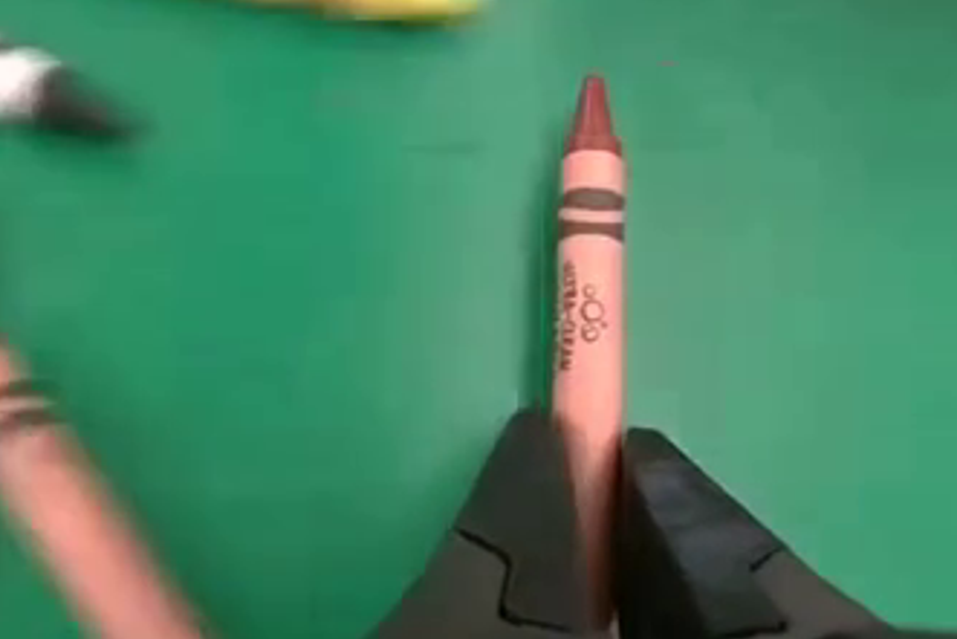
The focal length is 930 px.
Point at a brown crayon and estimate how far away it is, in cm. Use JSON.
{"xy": [41, 478], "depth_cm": 11.0}
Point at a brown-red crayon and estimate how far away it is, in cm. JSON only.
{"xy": [594, 177], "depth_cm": 12.2}
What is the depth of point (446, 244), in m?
0.13
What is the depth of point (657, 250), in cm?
13.8
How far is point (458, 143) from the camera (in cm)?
13.8
